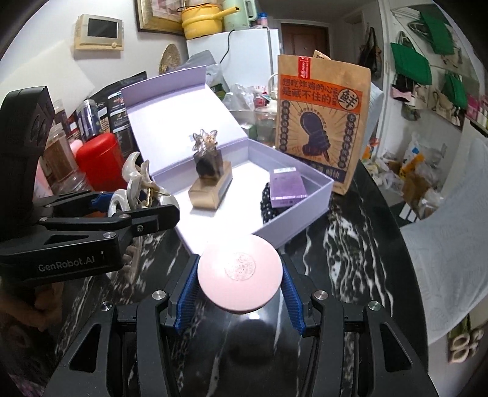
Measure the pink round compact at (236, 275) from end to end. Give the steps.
Real span ≈ 4.8 cm
Opposite edges: (199, 285), (282, 265)
Span in the image = √((282 − 199)² + (285 − 265)²) = 85 px
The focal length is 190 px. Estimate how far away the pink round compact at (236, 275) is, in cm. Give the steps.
Distance = focal length × real span / span in the image = 190 × 4.8 / 85 = 10.7 cm
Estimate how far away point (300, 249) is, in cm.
24.3
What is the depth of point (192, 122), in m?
0.369
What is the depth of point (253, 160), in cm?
41.1
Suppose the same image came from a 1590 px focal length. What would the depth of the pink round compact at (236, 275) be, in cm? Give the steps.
Distance = focal length × real span / span in the image = 1590 × 4.8 / 85 = 89.8 cm
